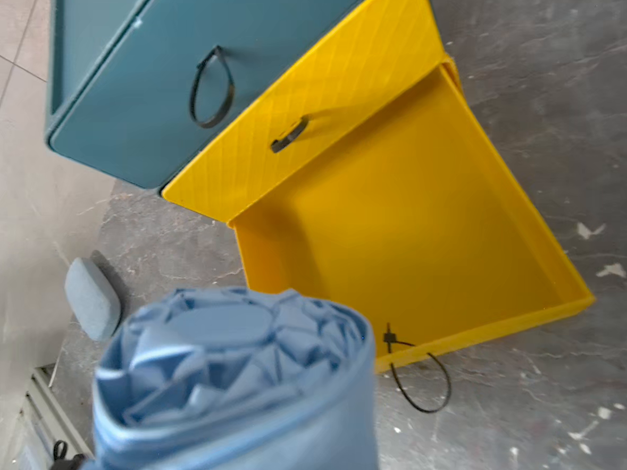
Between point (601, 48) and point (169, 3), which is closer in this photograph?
point (169, 3)

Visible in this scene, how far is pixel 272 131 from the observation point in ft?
0.738

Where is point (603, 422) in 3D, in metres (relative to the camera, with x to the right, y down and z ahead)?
(0.151, 0.094, 0.226)

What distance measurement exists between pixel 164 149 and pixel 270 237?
0.156 m

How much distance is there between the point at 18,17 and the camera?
0.457m

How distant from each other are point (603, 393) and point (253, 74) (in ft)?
0.815

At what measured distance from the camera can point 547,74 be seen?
0.281 metres

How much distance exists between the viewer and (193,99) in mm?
166

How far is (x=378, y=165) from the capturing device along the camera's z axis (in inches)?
12.63

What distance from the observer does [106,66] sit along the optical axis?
0.493 feet

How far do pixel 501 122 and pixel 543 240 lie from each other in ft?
0.347

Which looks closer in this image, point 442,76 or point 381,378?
point 442,76

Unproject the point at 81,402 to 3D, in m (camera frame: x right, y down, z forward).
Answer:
(-0.333, 0.225, 0.457)

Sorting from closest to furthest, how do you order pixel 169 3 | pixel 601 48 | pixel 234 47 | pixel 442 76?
1. pixel 169 3
2. pixel 234 47
3. pixel 442 76
4. pixel 601 48

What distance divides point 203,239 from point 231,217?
14.4cm

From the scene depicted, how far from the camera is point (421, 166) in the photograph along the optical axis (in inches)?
11.96

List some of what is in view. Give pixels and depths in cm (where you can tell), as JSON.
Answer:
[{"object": "pulled-out yellow drawer", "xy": [486, 329], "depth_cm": 22.5}, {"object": "folded light-blue umbrella", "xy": [227, 414]}]

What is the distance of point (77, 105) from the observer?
0.159 m
